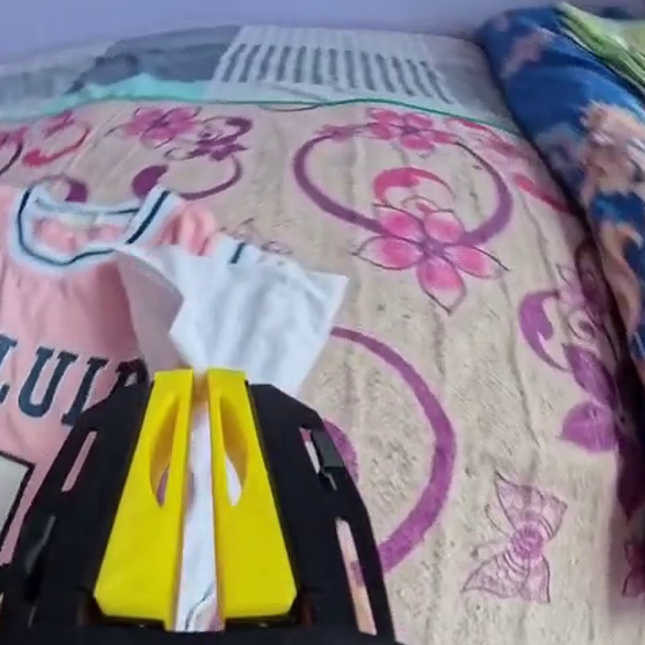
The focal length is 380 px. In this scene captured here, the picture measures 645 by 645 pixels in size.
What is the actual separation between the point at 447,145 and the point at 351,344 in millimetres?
376

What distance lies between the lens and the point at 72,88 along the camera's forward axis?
2.208ft

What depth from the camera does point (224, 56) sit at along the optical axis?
76.0 cm

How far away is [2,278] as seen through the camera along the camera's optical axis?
0.31 metres

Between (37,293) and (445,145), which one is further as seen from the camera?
(445,145)

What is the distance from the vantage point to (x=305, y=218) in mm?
402

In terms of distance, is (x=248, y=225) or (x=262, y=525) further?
(x=248, y=225)

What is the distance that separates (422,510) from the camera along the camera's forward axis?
0.24m

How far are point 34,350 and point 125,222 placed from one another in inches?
6.93

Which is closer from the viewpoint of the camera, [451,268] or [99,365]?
[99,365]

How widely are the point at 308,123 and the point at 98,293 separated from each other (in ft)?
1.32

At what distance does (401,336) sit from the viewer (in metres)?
0.33

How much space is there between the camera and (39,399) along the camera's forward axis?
0.24m

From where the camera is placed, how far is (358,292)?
34.9 centimetres

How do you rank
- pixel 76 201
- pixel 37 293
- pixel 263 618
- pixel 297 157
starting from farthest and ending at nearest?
1. pixel 297 157
2. pixel 76 201
3. pixel 37 293
4. pixel 263 618

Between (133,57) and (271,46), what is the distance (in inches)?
13.41

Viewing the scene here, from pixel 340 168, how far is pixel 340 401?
0.31 m

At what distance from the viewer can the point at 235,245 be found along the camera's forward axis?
353mm

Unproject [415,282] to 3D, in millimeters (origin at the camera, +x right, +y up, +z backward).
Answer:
(87, 37, -364)

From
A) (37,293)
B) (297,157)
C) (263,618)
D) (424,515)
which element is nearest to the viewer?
(263,618)

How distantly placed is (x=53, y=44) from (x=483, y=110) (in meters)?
1.30

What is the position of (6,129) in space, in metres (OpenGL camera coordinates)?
(-0.597, 0.433, -0.552)

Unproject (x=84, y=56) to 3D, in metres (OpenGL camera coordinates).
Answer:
(-0.602, 0.811, -0.828)
